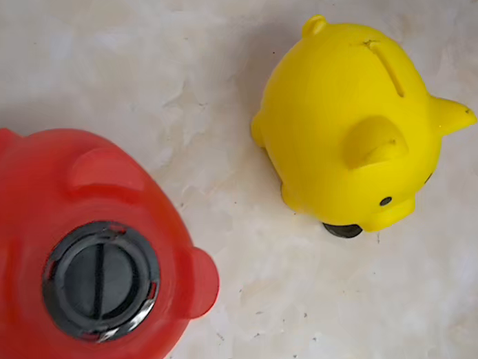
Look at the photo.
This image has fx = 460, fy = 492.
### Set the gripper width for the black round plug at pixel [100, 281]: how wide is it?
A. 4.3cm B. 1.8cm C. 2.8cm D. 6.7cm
A

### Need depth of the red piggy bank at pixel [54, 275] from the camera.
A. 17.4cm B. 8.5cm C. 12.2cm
A

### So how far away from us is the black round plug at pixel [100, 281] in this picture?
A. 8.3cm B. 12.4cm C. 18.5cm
C

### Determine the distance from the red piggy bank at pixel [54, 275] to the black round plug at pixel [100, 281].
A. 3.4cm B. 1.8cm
B

